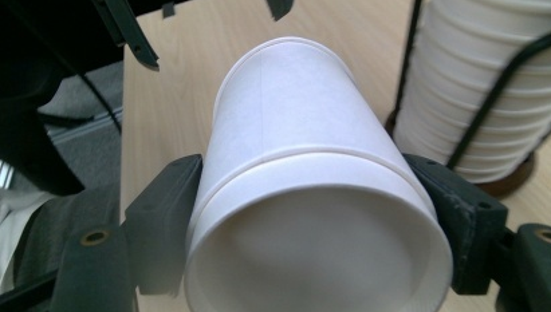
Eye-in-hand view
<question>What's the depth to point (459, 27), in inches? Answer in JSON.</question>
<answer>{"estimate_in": 5.5}</answer>
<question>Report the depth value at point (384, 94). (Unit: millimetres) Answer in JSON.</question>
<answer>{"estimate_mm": 287}</answer>
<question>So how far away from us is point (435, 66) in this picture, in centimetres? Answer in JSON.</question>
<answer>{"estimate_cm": 16.4}</answer>
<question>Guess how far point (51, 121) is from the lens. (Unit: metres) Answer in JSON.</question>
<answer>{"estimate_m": 1.218}</answer>
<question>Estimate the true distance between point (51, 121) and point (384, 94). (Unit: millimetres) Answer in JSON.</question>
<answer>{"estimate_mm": 1412}</answer>
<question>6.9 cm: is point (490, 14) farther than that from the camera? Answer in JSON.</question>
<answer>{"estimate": true}</answer>
